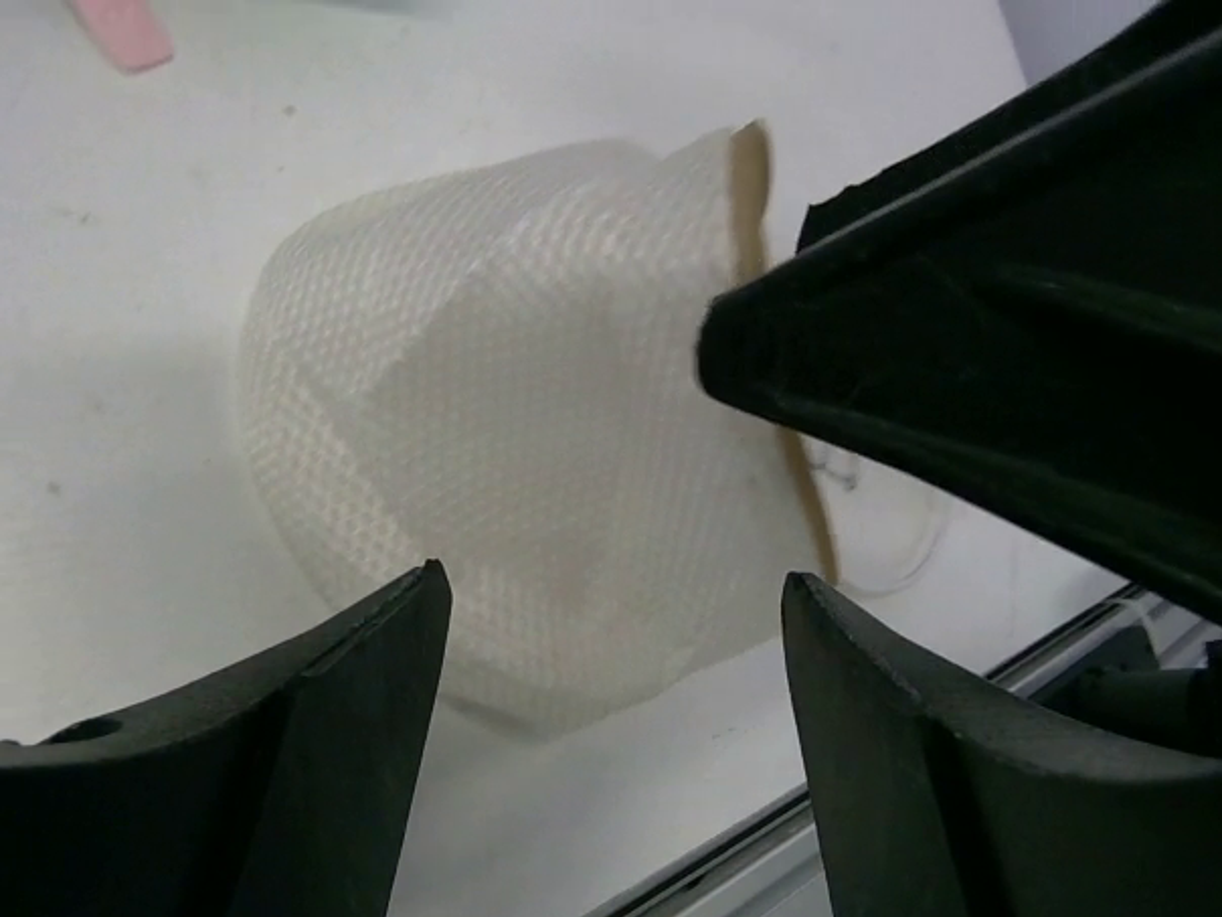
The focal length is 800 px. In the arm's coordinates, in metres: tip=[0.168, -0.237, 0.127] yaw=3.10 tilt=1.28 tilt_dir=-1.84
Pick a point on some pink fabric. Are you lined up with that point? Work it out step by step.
Pink fabric: pixel (124, 29)
Spot straight below the gripper: (613, 585)
Error right in the image ≈ -0.103 m
Error up in the image ≈ 0.172 m
Image right, in the arm's axes = (cos(yaw), sin(yaw)) = (cos(3.10), sin(3.10)) = (-0.999, 0.042)
Image up, in the arm's axes = (-sin(yaw), cos(yaw)) = (-0.042, -0.999)
Move = error right × image right + error up × image up = -0.103 × (-0.999, 0.042) + 0.172 × (-0.042, -0.999) = (0.096, -0.176) m
New position = tip + move = (0.168, -0.237) + (0.096, -0.176) = (0.264, -0.413) m
Length of the move = √(0.096² + (-0.176)²) = 0.200 m
Lined up (within 0.02 m)? 0.200 ≥ 0.02, so no
